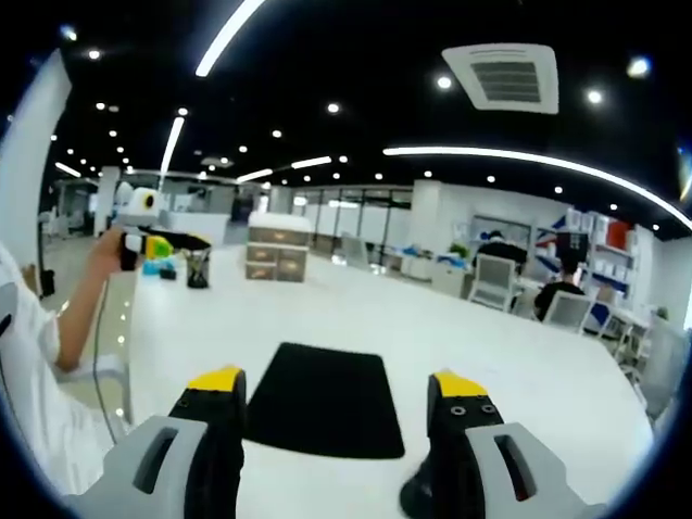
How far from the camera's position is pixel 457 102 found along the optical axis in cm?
217.0

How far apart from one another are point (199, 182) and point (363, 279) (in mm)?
6679

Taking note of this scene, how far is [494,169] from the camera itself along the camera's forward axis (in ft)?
12.596

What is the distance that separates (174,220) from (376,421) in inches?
54.18

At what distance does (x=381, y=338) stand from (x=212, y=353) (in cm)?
37.2

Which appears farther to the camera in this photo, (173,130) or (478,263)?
(173,130)

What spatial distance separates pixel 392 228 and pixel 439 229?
1.170m

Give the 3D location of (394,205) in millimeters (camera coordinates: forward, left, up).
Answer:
(5582, -1222, 1350)

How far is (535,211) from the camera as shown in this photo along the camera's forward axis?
12.035 feet

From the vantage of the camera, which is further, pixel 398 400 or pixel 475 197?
pixel 475 197

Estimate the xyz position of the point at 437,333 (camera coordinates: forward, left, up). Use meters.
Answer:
(0.575, -0.251, -0.202)

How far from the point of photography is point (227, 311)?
520mm

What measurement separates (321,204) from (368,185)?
1334 mm

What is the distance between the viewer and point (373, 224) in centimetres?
581.3

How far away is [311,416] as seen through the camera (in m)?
0.249

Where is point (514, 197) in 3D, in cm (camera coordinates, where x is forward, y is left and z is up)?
(399.7, -375.1, 142.8)

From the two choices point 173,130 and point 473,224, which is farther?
point 473,224

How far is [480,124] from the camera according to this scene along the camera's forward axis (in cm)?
248.2

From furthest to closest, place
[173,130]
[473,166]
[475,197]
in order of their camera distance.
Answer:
[475,197] → [473,166] → [173,130]

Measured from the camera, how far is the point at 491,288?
1.989 meters

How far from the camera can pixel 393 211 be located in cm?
561.7

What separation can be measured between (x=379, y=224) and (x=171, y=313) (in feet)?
18.261

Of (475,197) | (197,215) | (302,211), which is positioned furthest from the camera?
(302,211)
